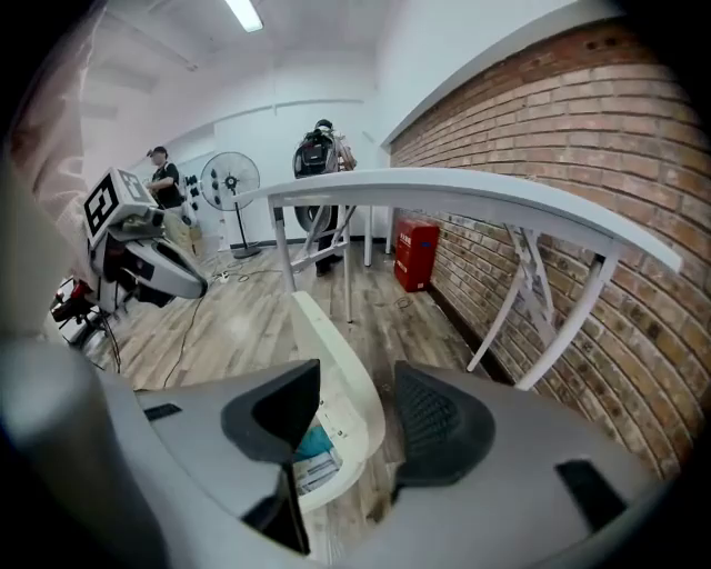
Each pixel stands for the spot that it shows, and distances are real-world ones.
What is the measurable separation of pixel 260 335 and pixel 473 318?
1.253 m

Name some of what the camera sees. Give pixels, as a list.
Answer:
- brick wall (578, 122)
- upright lid (336, 367)

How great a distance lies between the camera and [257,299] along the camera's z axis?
1.239 meters

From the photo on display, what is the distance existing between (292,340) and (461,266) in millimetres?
1089

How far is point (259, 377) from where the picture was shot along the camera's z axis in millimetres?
61

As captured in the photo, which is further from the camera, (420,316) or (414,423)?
(420,316)

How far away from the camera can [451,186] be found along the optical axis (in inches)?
4.96

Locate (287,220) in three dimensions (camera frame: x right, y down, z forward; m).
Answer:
(-1.087, -0.918, 2.387)

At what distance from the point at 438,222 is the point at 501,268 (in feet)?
2.065

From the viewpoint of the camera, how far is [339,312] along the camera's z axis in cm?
111.5

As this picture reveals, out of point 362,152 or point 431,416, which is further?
point 362,152

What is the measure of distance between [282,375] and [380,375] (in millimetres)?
769

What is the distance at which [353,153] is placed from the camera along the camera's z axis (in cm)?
203.9

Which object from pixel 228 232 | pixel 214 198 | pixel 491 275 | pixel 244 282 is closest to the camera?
pixel 491 275

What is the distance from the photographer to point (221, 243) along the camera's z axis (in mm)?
2498

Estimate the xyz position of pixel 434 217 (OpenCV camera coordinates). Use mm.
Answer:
(591, -477, 1159)

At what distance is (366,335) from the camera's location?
3.070 feet

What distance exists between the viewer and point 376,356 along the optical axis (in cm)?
80.3
